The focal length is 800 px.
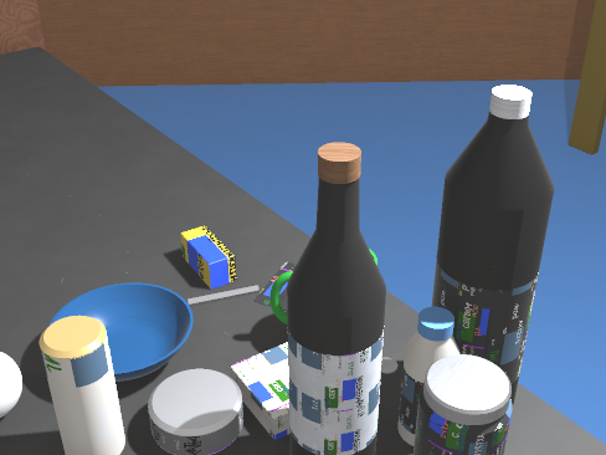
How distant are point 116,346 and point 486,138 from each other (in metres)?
0.441

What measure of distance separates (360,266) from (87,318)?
0.789ft

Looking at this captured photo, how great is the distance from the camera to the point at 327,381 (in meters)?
0.617

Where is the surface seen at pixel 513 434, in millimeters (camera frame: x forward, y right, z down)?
(734, 193, 190)

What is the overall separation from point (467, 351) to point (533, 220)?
0.138 metres

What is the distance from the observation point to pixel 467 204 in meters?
0.633

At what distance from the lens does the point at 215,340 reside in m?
0.849

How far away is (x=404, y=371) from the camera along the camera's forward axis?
0.696 m

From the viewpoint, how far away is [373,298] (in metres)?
0.592

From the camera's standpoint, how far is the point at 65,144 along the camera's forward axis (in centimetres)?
124.4

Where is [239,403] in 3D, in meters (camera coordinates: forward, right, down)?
(0.724, -0.058, 0.159)

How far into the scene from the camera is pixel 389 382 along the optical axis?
793mm

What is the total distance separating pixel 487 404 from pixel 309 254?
0.555ft

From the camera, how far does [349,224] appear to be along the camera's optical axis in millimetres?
570
